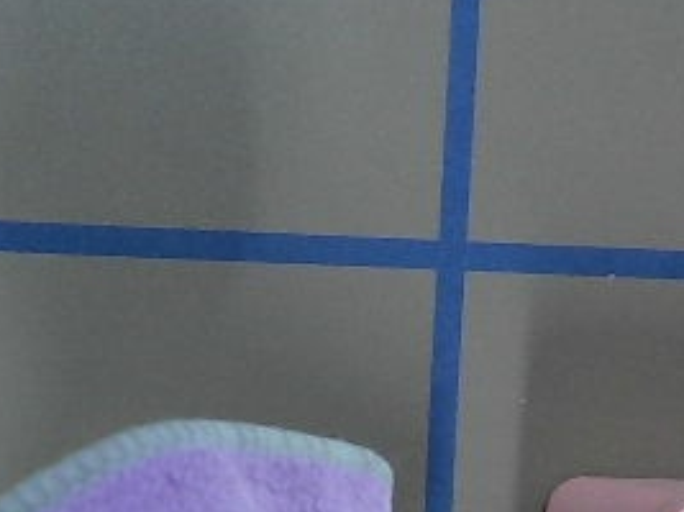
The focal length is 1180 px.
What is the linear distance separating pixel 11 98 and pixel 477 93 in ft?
0.511

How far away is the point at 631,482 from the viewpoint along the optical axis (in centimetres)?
38.5

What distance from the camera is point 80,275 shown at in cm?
38.3

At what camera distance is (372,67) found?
408 mm

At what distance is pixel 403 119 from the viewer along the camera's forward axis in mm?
410

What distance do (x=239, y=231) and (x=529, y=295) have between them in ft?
0.335

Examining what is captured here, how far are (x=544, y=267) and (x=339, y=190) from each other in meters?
0.076

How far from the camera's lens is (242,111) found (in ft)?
1.306

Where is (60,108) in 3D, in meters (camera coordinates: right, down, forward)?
(-0.092, -0.048, 0.385)

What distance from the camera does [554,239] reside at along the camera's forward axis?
0.419 meters

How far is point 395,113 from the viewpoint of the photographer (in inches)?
16.11

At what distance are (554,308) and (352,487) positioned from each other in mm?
216

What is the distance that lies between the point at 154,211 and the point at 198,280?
27mm

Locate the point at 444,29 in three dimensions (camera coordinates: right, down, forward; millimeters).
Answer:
(34, -76, 414)

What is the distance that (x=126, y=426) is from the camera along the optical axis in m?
0.383

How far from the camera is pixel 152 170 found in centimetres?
39.1

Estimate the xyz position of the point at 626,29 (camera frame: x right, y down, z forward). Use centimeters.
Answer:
(9.6, -7.6, 42.8)

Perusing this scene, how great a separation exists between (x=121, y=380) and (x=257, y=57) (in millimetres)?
116
